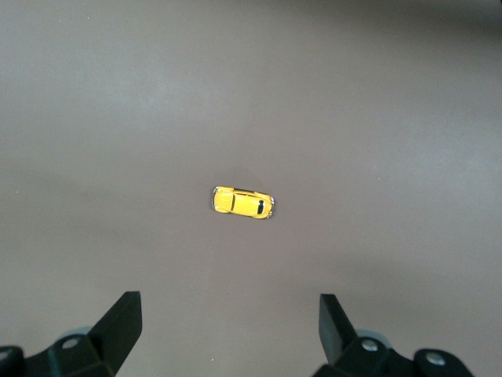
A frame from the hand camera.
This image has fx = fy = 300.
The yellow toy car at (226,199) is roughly 45mm across.
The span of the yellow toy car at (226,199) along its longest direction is 109mm.
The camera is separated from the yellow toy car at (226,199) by 543mm.
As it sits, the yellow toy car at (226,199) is 35mm tall.
